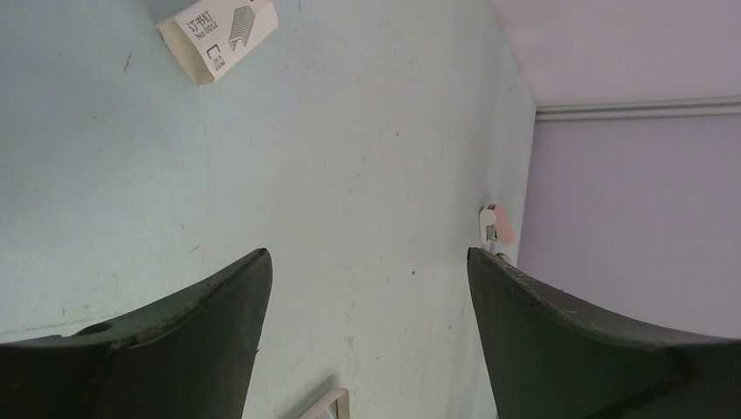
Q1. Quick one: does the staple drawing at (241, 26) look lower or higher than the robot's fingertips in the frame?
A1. higher

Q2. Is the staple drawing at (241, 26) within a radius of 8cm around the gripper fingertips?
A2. nope

